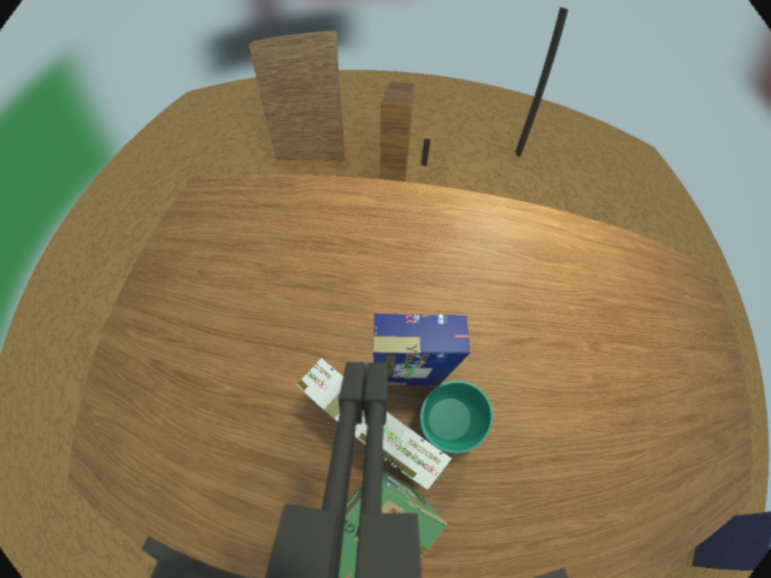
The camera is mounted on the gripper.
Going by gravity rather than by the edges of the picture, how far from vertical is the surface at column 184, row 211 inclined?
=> 90°.
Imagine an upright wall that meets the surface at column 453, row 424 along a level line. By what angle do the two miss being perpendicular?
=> 0°.
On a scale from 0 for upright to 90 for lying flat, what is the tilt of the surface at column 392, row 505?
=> 90°.
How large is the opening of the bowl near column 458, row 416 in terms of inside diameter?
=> 9 centimetres.
